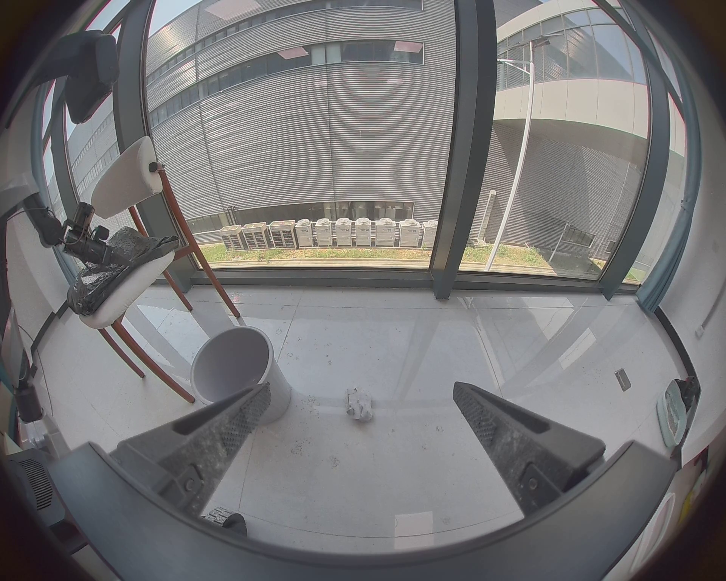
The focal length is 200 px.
Input: closer one? pixel (x=470, y=289) / pixel (x=204, y=263)
A. pixel (x=204, y=263)
B. pixel (x=470, y=289)
Output: A. pixel (x=204, y=263)
Input: Report the depth value at pixel (x=511, y=268).
A. 489 mm
B. 949 mm
Output: B. 949 mm
Input: Is pixel (x=252, y=437) at a shallower depth than pixel (x=504, y=263)?
A. Yes
B. No
Output: A. Yes
Input: Does pixel (x=284, y=461) appear deeper in the image than pixel (x=449, y=241)?
A. No
B. Yes
Output: A. No
